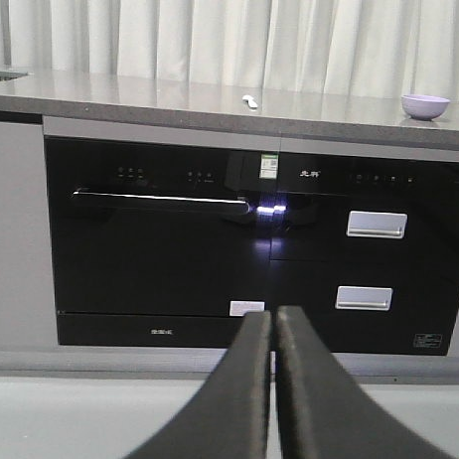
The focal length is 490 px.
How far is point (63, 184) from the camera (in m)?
1.25
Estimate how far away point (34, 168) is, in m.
1.23
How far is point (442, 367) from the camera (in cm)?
157.0
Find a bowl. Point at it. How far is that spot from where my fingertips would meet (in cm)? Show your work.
Where the fingertips would meet: at (271, 340), depth ≈ 12.0 cm
Bowl: at (421, 106), depth ≈ 133.6 cm
Ahead = object depth - fingertip depth = 133.6 - 12.0 = 121.6 cm
Right of the fingertips ≈ 40.8 cm
Down from the fingertips ≈ -32.9 cm
Distance = sqrt(ahead^2 + right^2 + down^2) = sqrt(121.6^2 + 40.8^2 + (-32.9)^2) = 132.4 cm
